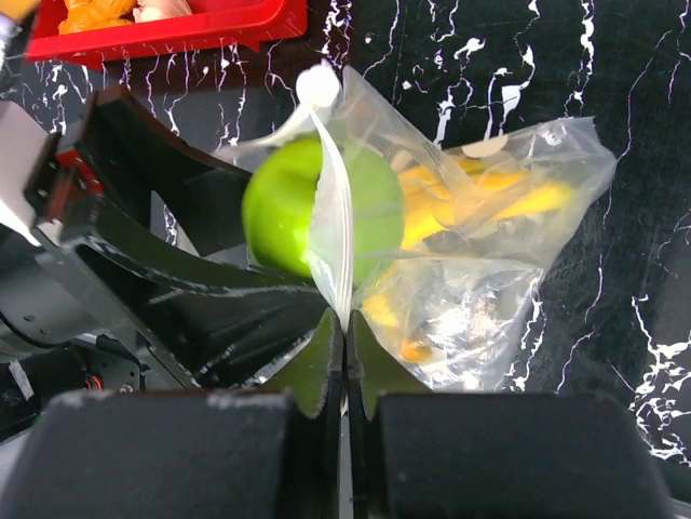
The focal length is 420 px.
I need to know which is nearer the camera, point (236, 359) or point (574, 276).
Point (236, 359).

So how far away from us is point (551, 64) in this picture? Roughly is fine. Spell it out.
Thirty centimetres.

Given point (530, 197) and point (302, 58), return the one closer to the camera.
Point (530, 197).

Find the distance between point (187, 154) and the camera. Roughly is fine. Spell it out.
Twenty-one centimetres.

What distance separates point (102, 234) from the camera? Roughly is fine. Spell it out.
Twelve centimetres.

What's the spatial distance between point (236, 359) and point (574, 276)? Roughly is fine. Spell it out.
Twenty-six centimetres.

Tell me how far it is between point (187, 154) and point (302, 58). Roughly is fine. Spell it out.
Nineteen centimetres.

